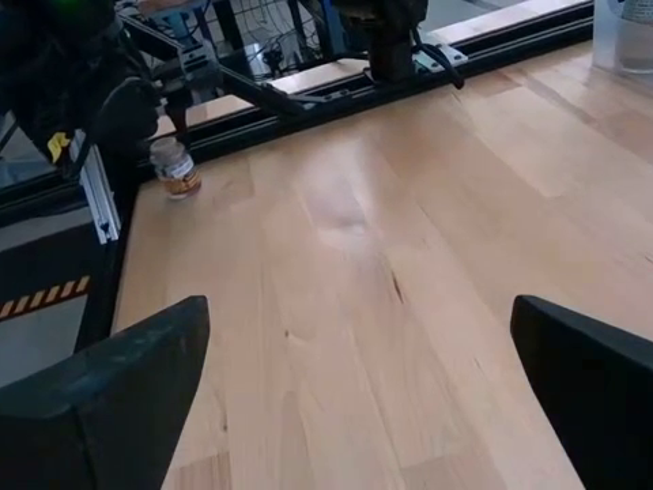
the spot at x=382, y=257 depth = 14.1 inches.
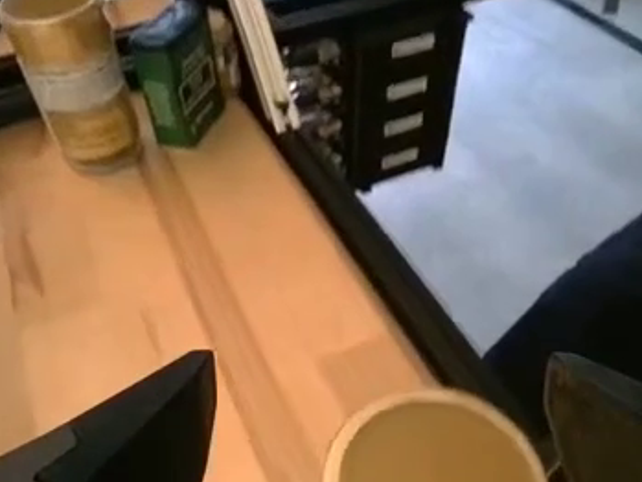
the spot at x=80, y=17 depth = 13.8 inches.
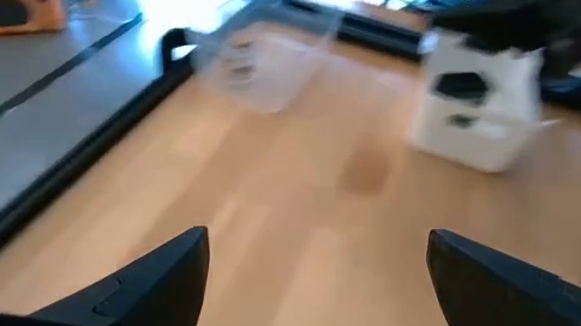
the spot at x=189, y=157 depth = 16.9 inches.
